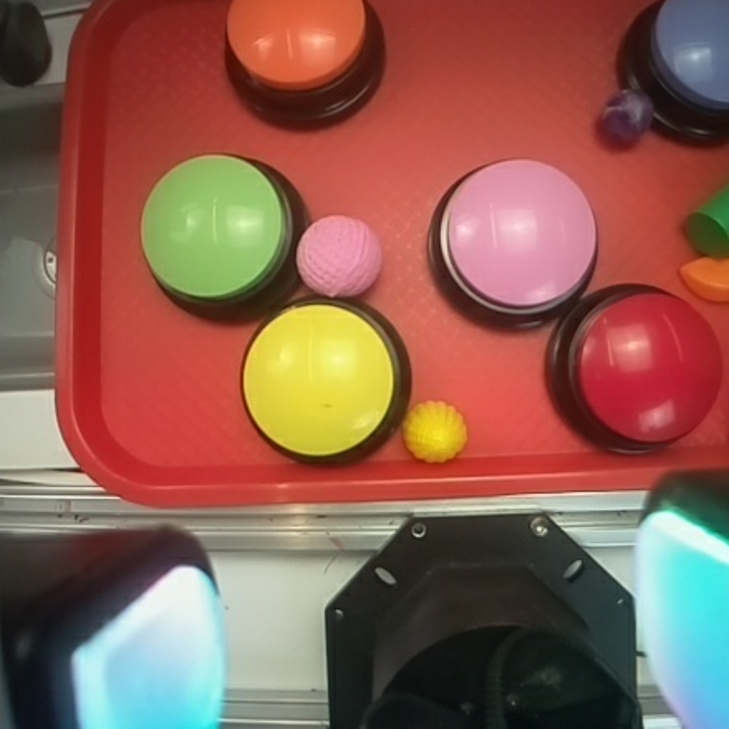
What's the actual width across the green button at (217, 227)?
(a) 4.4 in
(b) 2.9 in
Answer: b
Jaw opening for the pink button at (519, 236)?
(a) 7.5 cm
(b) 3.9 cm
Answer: a
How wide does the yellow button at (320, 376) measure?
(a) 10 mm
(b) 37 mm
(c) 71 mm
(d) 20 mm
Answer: c
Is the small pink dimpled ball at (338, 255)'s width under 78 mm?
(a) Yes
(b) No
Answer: a
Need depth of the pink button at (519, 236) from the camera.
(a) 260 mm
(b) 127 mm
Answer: a
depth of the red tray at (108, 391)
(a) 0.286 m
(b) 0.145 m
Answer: a
